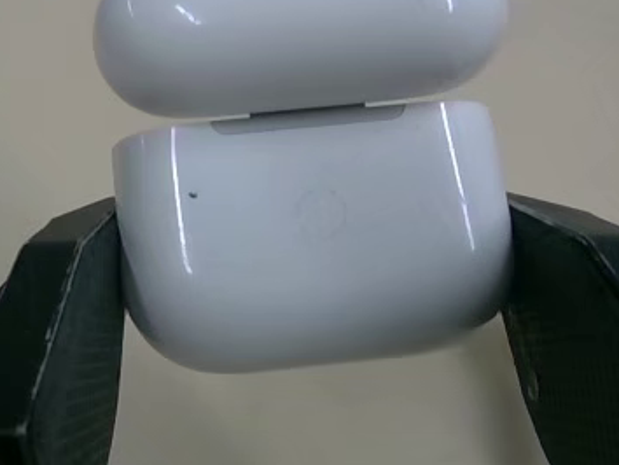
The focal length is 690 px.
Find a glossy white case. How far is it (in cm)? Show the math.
Position in the image: (341, 233)
Edge pixels: (124, 257), (508, 216)
Span in the image = √((508 − 124)² + (257 − 216)²) = 386 px
Real span ≈ 4.9 cm
Depth = focal length × real span / span in the image = 690 × 4.9 / 386 = 8.8 cm
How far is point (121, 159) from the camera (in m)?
0.09
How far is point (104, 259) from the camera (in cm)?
8.5
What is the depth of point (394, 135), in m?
0.09
